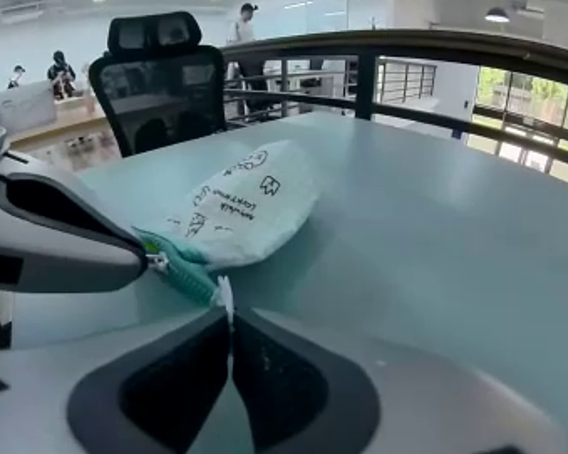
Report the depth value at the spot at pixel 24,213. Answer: 8.4 cm
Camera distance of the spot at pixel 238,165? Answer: 24.1 cm
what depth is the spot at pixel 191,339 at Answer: 8.3 cm
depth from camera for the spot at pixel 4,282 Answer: 7.2 cm
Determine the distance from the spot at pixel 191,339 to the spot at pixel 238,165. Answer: 18.8 cm
